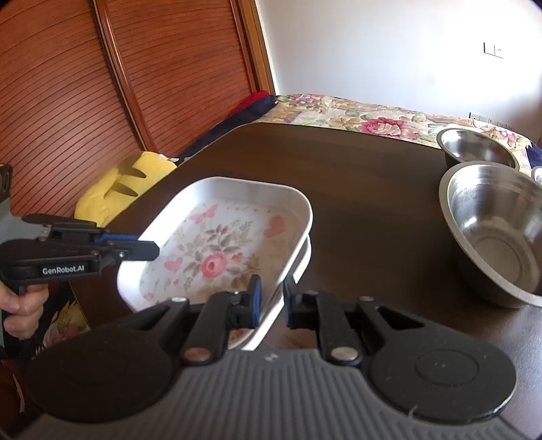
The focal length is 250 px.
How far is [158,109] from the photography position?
0.814m

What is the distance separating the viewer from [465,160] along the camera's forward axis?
27.8 cm

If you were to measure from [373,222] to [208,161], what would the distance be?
30.1 centimetres

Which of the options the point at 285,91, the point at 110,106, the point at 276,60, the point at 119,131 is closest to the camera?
the point at 110,106

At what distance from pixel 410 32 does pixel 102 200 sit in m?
2.049

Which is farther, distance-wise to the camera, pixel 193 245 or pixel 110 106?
pixel 110 106

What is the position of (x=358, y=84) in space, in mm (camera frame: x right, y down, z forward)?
(697, -1128, 1733)

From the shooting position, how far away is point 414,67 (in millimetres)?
1382

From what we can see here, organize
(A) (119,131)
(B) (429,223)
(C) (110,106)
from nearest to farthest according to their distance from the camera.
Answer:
(B) (429,223), (C) (110,106), (A) (119,131)

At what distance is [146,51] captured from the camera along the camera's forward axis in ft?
2.207

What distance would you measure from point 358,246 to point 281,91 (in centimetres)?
229.3

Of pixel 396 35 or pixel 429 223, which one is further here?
pixel 396 35

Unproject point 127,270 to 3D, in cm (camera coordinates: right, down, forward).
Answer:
(-11.6, 3.8, 17.6)

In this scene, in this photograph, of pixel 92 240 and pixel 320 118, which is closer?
pixel 92 240

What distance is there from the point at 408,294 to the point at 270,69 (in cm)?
234.1

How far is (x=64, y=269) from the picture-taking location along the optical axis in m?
0.126

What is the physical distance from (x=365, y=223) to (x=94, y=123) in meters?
0.872

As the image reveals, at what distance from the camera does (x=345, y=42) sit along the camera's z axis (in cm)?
153.2

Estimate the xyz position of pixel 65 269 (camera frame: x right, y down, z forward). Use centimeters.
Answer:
(-14.2, 3.2, 12.6)

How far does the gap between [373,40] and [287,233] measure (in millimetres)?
1993

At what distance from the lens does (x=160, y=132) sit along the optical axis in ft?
2.811

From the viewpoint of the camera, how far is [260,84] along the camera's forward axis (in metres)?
1.214

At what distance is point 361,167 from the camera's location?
0.322 meters
